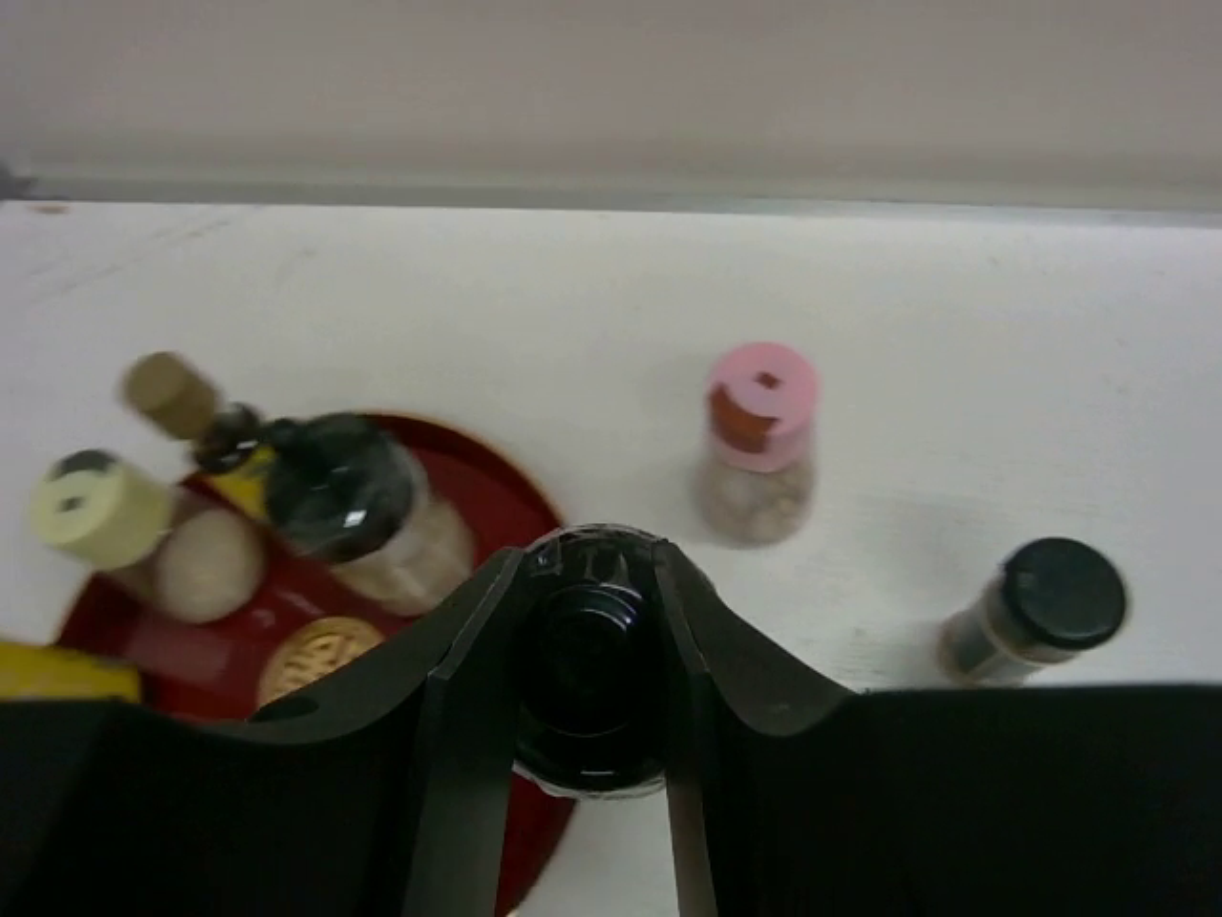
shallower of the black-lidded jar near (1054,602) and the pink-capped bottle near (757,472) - the black-lidded jar
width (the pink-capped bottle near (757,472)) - 4 cm
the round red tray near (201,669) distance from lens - 40 cm
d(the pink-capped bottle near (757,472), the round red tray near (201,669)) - 31 cm
